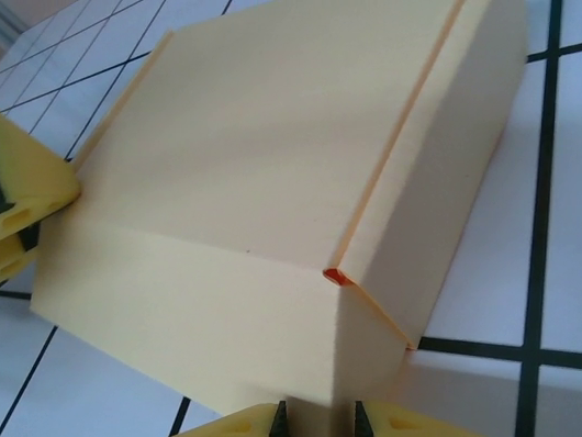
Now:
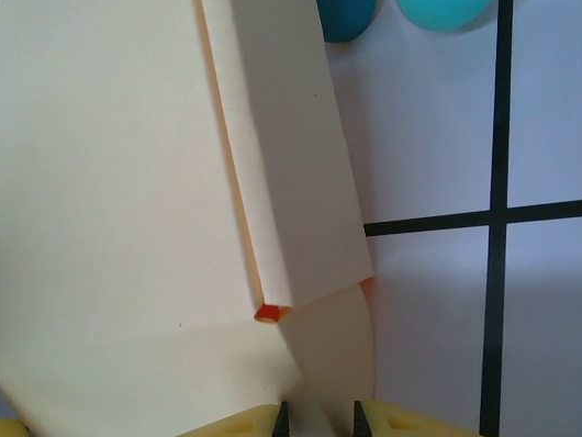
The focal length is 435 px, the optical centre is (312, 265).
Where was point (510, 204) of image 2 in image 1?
[562, 46]
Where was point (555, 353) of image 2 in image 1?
out of view
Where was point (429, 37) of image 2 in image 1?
out of view
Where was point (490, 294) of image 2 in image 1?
[545, 98]
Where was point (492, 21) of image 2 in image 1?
out of view
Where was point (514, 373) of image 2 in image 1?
[564, 137]
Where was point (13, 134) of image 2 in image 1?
out of view
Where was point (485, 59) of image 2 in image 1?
out of view
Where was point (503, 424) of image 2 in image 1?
[555, 167]
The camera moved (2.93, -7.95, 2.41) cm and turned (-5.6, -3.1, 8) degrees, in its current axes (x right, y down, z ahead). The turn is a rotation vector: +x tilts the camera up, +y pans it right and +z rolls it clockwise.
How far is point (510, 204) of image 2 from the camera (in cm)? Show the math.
Match in image 1: (562, 46)
Lens distortion: small
Without the rotation = (562, 46) rotated by (5.6, 3.1, -8) degrees = (572, -57)
Shift in y = -57 - 204 = -261 px
Pixels from centre = -57 - 265 = -322 px
Depth = (focal length * move down - pixels from centre * move ahead) / shift = (435 * (-7.95) - (-322) * 2.41) / (-261) = (-3458.25 - (-776.02)) / (-261) = -2682.23 / (-261) = 10.3 cm
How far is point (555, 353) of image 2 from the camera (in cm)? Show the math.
Match in image 1: out of view, so can't triangulate
Estimated depth ≈ 8.6 cm
